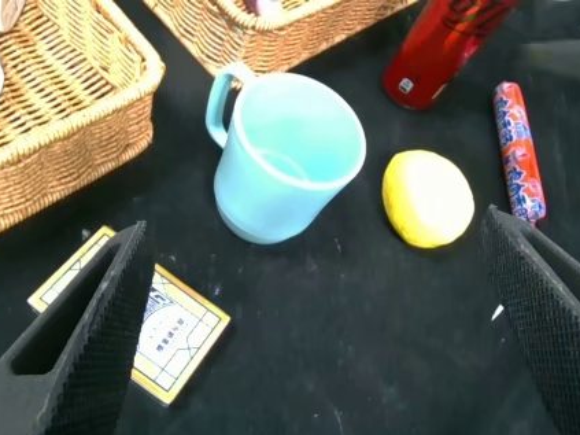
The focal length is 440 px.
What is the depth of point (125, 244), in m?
0.106
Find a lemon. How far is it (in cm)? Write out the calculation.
Position in the image: (428, 194)
Edges: (412, 152), (443, 244)
Size in the image = sqrt((443 - 412)**2 + (244 - 152)**2) = 97 px
Actual size ~ 7.4 cm
Depth = focal length * actual size / size in the image = 440 * 7.4 / 97 = 33.6 cm
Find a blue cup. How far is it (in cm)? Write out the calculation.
Position in the image: (291, 142)
Edges: (264, 243), (297, 74)
Size in the image = sqrt((297 - 264)**2 + (243 - 74)**2) = 172 px
Actual size ~ 11.1 cm
Depth = focal length * actual size / size in the image = 440 * 11.1 / 172 = 28.4 cm
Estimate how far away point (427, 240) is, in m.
0.339
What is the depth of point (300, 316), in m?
0.306
